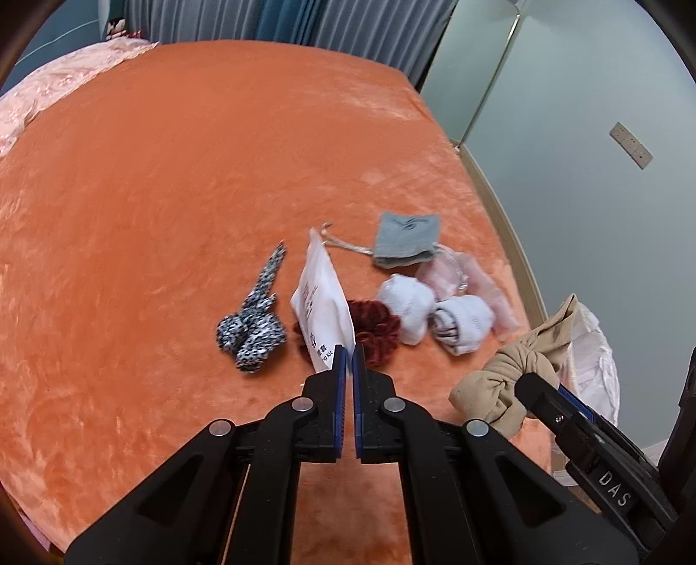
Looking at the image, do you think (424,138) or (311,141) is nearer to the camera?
(311,141)

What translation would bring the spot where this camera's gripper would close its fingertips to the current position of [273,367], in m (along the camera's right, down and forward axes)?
(-0.060, 0.034, 0.069)

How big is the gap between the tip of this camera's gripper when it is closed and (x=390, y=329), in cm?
8.8

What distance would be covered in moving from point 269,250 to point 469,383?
0.699 ft

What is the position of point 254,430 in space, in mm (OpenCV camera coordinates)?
(-30, 47, 72)

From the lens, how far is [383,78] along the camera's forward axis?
0.80m

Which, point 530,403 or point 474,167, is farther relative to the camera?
point 474,167

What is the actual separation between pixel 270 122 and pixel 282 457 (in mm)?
487

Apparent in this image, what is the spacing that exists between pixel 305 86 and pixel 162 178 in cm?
47.7

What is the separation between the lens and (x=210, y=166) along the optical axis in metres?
0.30

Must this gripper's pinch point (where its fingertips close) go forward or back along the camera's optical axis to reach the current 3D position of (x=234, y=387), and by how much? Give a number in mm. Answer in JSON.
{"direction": "forward", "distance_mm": 51}

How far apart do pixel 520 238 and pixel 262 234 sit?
1.40 meters

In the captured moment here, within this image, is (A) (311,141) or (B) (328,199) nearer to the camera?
(B) (328,199)

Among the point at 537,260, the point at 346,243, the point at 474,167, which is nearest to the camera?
the point at 346,243

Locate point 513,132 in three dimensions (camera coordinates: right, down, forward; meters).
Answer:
(1.017, -0.927, 1.234)

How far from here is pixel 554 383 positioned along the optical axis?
11.9cm

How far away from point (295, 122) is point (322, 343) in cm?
43.3

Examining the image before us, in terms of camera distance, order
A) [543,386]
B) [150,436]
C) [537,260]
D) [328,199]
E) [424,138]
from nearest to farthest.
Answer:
[543,386], [150,436], [328,199], [424,138], [537,260]

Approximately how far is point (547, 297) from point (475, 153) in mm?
1187

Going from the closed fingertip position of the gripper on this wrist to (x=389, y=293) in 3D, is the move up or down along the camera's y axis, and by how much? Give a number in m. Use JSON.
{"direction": "up", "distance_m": 0.025}

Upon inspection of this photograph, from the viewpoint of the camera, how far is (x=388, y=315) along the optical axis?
215 millimetres

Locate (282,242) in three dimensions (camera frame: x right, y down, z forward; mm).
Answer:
(-68, -40, 263)

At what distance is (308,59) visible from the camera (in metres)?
0.74

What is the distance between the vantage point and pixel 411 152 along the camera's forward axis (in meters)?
0.46

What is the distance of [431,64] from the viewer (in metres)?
1.32

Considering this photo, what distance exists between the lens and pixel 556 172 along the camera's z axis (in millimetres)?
955

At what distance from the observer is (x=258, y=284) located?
222 millimetres
